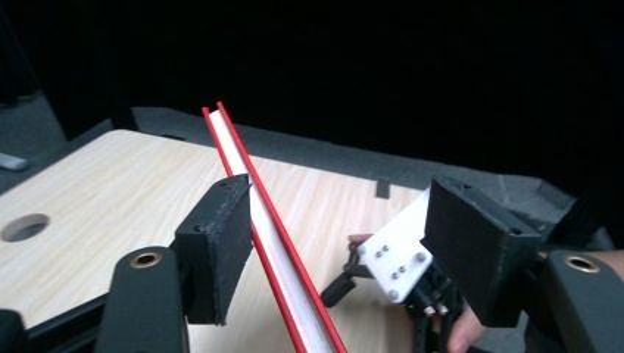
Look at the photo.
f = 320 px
What's the camera depth reading for point <378, 162>?
A: 75cm
B: 158cm
C: 335cm
D: 35cm
Answer: B: 158cm
What's the camera depth reading for point <364, 208>?
A: 99cm
B: 210cm
C: 22cm
D: 47cm
Answer: D: 47cm
What's the camera depth reading for point <36, 153>?
A: 171cm
B: 334cm
C: 1274cm
D: 653cm
Answer: A: 171cm
